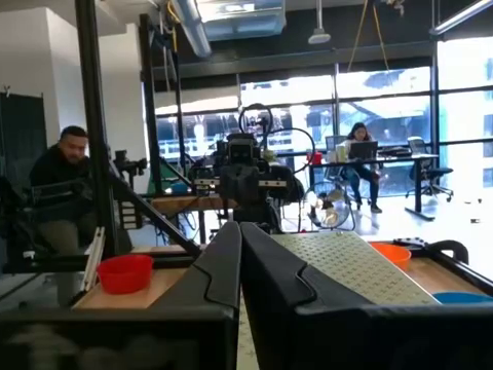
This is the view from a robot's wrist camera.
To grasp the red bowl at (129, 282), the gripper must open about 102 mm.
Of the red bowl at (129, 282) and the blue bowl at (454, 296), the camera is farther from the red bowl.
